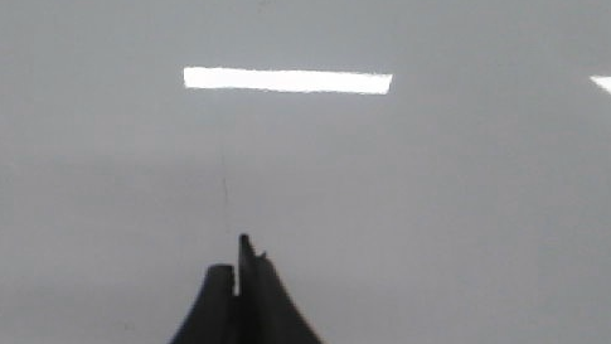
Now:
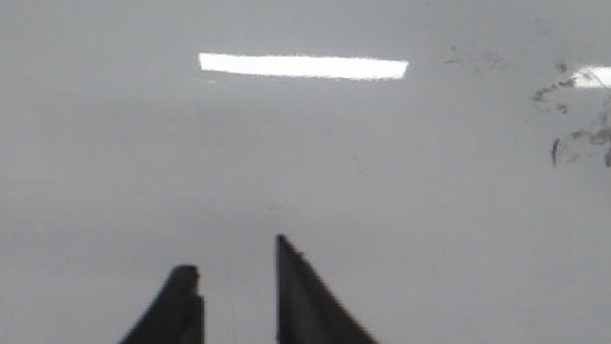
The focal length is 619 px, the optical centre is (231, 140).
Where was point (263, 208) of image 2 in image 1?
[253, 2]
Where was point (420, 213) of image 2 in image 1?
[431, 2]
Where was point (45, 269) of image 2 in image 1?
[1, 78]
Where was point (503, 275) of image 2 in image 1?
[528, 70]
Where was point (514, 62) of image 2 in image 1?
out of view
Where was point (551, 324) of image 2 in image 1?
[585, 125]
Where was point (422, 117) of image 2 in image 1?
out of view
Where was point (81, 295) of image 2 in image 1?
[43, 107]
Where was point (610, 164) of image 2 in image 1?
out of view
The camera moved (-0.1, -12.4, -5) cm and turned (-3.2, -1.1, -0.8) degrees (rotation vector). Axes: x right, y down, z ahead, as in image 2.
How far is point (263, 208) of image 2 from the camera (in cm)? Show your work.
Match in image 1: (253, 2)
Lens distortion: small
With the camera's turn undone = (253, 2) rotated by (3.2, 1.1, 0.8) degrees = (268, -35)
Disparity in y = -35 - 208 = -243 px
Pixels from centre = -35 - 140 = -175 px
Depth = (focal length * move down - pixels from centre * move ahead) / disparity = (619 * (-12.4) - (-175) * (-5)) / (-243) = (-7675.6 - 875) / (-243) = -8550.6 / (-243) = 35.2 cm
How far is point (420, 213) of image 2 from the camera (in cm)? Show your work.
Match in image 1: (431, 2)
Lens distortion: small
With the camera's turn undone = (431, 2) rotated by (3.2, 1.1, 0.8) degrees = (449, -33)
Disparity in y = -33 - 213 = -246 px
Pixels from centre = -33 - 140 = -173 px
Depth = (focal length * move down - pixels from centre * move ahead) / disparity = (619 * (-12.4) - (-173) * (-5)) / (-246) = (-7675.6 - 865) / (-246) = -8540.6 / (-246) = 34.7 cm
